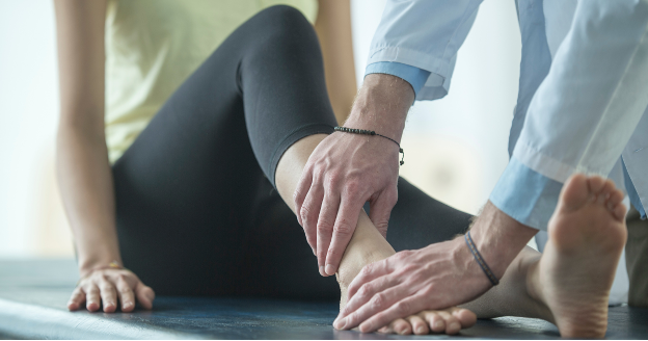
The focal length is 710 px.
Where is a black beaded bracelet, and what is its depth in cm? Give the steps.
Location: (372, 134)
Opposite edges: (335, 127), (404, 152)
Span in the image = √((404 - 335)² + (152 - 127)²) = 73 px
Actual span ≈ 7.8 cm
Depth = focal length × actual span / span in the image = 710 × 7.8 / 73 = 75.9 cm
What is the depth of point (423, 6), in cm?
82.8
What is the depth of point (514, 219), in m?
0.63
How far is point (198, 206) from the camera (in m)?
0.93
